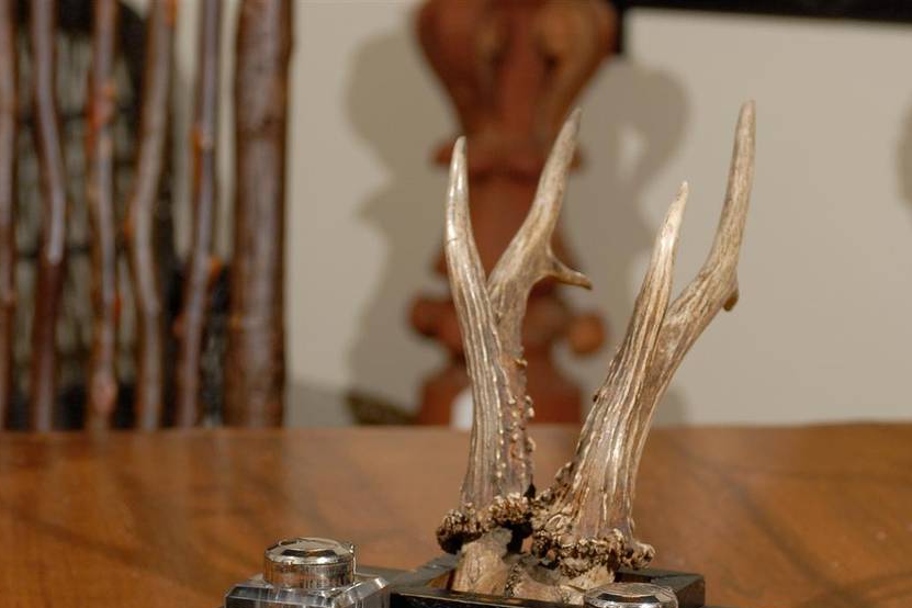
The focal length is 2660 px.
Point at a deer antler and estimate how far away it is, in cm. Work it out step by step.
Pixel: (632, 401)
Endpoints: (552, 598), (754, 110)
Apparent size = √((754 − 552)² + (598 − 110)²) = 528 px
Actual size ≈ 19.8 cm
Distance = focal length × actual size ÷ apparent size = 2660 × 19.8 ÷ 528 = 99.8 cm
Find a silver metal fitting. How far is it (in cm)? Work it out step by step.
Pixel: (311, 563)
Endpoints: (265, 565), (356, 562)
Apparent size = √((356 − 265)² + (565 − 562)²) = 91 px
Actual size ≈ 3.2 cm
Distance = focal length × actual size ÷ apparent size = 2660 × 3.2 ÷ 91 = 93.5 cm
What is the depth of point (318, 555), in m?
0.935
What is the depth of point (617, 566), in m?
0.994
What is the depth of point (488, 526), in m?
1.006
